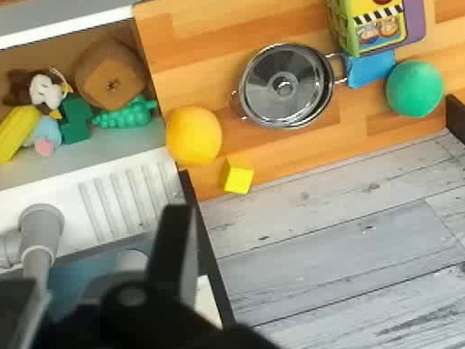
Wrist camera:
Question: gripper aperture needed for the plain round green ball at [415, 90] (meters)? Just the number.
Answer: 0.065

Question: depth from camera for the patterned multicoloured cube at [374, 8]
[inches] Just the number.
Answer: 26.9

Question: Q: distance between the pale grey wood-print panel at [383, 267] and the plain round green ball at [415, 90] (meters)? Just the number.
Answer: 0.208

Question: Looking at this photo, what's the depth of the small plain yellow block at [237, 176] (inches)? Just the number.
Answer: 30.4

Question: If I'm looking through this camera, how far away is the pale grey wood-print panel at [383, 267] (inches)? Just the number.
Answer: 25.8

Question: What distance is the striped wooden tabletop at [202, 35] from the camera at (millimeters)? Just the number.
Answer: 703

